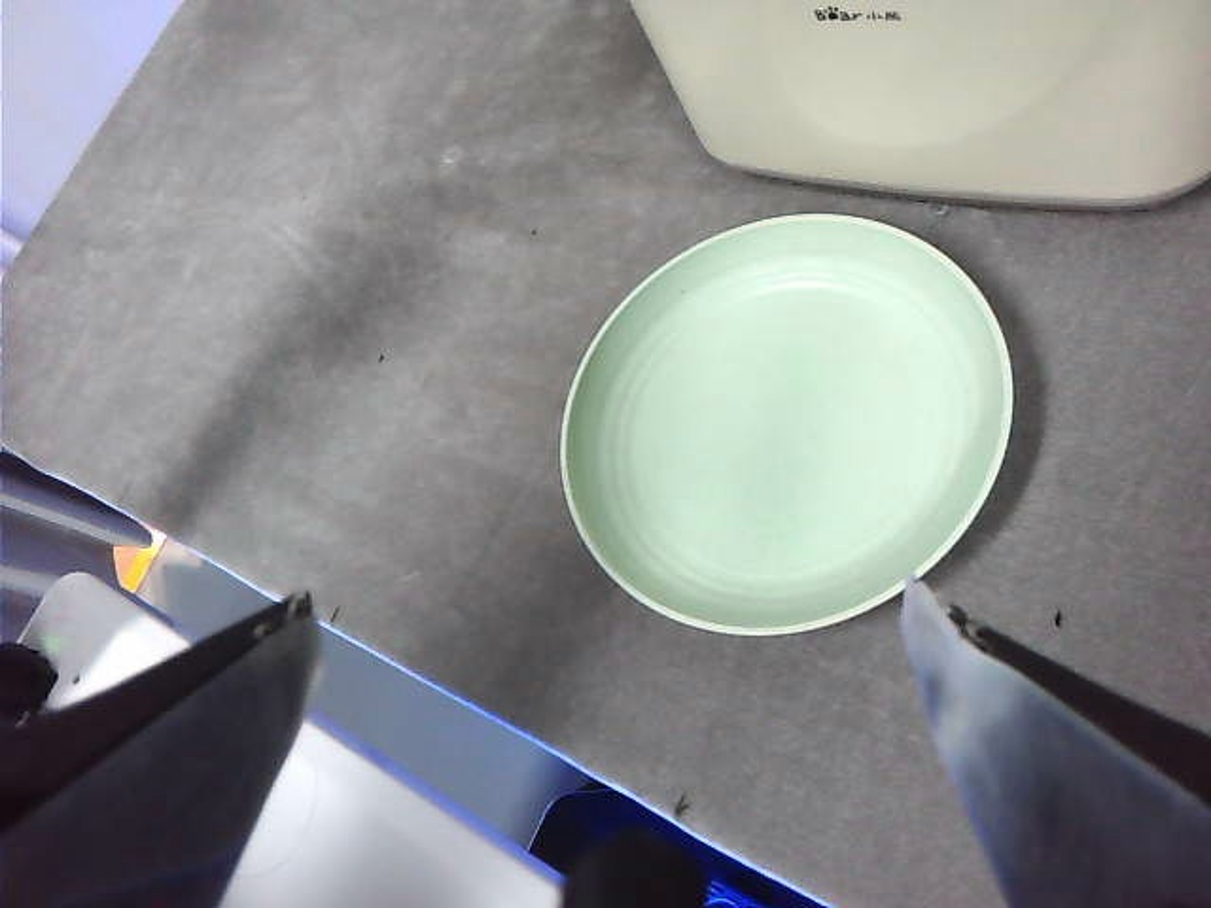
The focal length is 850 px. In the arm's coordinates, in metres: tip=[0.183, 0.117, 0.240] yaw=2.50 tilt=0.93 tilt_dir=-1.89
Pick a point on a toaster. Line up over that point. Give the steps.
Toaster: pixel (947, 95)
Where the gripper would land: (852, 789)
Gap right in the picture ≈ 0.078 m
Gap up in the picture ≈ 0.232 m
Picture right, in the arm's axes = (cos(yaw), sin(yaw)) = (cos(2.50), sin(2.50)) = (-0.801, 0.598)
Picture up, in the arm's axes = (-sin(yaw), cos(yaw)) = (-0.598, -0.801)
Move = gap right × picture right + gap up × picture up = 0.078 × (-0.801, 0.598) + 0.232 × (-0.598, -0.801) = (-0.201, -0.139) m
New position = tip + move = (0.183, 0.117) + (-0.201, -0.139) = (-0.018, -0.022) m
Distance to move = √((-0.201)² + (-0.139)²) = 0.244 m
Lined up before the move (within 0.02 m)? 0.244 ≥ 0.02, so no
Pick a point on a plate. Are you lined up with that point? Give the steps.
Plate: pixel (786, 420)
Where the gripper would land: (852, 789)
Gap right in the picture ≈ -0.008 m
Gap up in the picture ≈ 0.153 m
Picture right, in the arm's axes = (cos(yaw), sin(yaw)) = (cos(2.50), sin(2.50)) = (-0.801, 0.598)
Picture up, in the arm's axes = (-sin(yaw), cos(yaw)) = (-0.598, -0.801)
Move = gap right × picture right + gap up × picture up = -0.008 × (-0.801, 0.598) + 0.153 × (-0.598, -0.801) = (-0.085, -0.127) m
New position = tip + move = (0.183, 0.117) + (-0.085, -0.127) = (0.098, -0.010) m
Distance to move = √((-0.085)² + (-0.127)²) = 0.153 m
Lined up (within 0.02 m)? 0.153 ≥ 0.02, so no
